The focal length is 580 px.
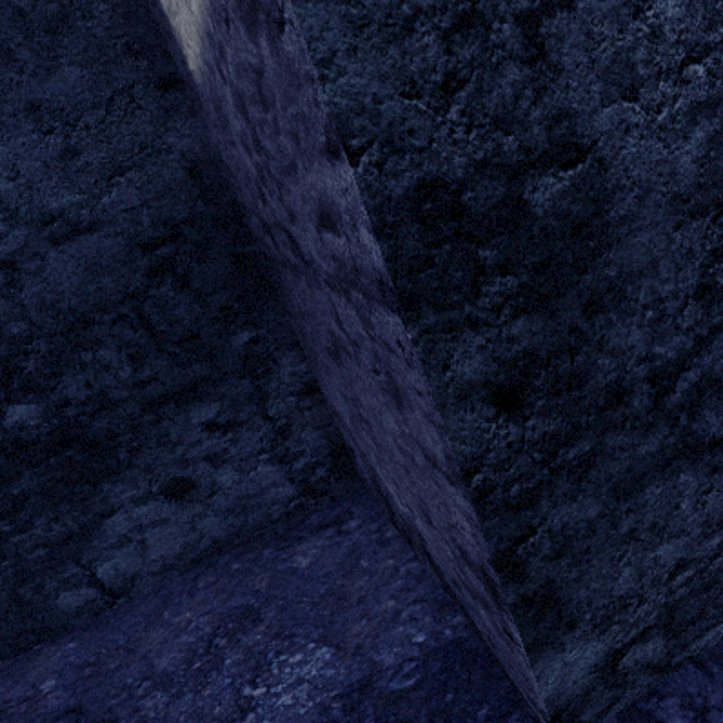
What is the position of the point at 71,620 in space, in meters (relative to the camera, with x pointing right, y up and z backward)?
(-1.81, -1.66, -3.80)

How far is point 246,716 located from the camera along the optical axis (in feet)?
8.24

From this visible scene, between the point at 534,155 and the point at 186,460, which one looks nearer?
the point at 534,155

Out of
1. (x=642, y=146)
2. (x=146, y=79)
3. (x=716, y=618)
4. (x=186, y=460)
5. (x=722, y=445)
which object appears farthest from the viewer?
(x=186, y=460)

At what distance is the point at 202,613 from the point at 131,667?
0.43m

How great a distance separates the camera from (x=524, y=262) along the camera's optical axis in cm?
143

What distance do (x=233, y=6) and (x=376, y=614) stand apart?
2.48m

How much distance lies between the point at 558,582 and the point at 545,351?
0.72 m

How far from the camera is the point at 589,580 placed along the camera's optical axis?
66.1 inches

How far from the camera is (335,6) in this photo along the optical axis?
123 cm

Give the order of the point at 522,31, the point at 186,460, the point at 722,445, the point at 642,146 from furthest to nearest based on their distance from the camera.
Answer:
the point at 186,460 → the point at 722,445 → the point at 642,146 → the point at 522,31

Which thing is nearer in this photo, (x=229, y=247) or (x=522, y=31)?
(x=522, y=31)

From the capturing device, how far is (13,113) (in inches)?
131

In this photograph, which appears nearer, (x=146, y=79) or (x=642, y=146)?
(x=642, y=146)

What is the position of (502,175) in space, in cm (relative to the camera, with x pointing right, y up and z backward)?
(34, 43, -138)

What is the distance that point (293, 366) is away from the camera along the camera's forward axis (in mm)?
3865

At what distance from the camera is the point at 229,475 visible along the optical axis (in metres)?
3.89

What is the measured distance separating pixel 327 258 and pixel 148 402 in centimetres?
221

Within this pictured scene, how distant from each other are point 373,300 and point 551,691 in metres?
1.36

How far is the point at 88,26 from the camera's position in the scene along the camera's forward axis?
3.33 metres

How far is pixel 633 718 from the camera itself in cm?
178

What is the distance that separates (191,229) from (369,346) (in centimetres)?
209

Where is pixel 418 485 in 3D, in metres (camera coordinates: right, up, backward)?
(0.22, -0.47, -2.13)
